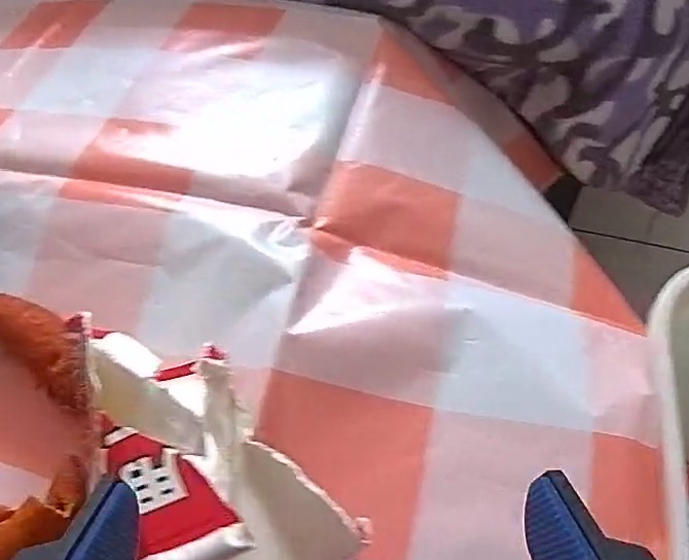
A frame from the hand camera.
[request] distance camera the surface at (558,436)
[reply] Around 0.204 m
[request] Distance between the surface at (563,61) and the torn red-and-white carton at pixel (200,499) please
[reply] Around 0.333 m
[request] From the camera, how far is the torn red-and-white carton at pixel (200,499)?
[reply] Around 0.142 m
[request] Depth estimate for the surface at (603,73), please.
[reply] Around 0.347 m
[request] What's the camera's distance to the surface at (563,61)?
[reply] Around 0.359 m
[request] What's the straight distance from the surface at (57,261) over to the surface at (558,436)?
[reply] Around 0.204 m
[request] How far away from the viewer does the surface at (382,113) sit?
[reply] Around 0.298 m
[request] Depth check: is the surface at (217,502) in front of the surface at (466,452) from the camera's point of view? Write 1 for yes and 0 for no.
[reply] 1
